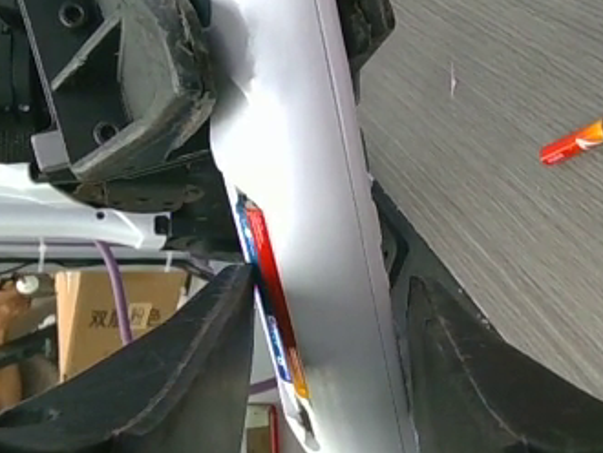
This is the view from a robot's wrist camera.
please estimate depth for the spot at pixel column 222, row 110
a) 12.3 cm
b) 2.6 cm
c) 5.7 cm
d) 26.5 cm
a) 12.3 cm
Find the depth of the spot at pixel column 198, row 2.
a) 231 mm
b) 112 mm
b) 112 mm
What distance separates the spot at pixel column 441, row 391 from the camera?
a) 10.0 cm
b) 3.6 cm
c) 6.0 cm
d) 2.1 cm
a) 10.0 cm
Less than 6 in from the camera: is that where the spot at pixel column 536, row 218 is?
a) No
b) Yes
a) No
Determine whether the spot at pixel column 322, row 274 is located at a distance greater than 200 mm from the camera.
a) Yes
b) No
b) No
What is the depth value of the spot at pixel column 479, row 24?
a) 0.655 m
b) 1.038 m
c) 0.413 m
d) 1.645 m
c) 0.413 m
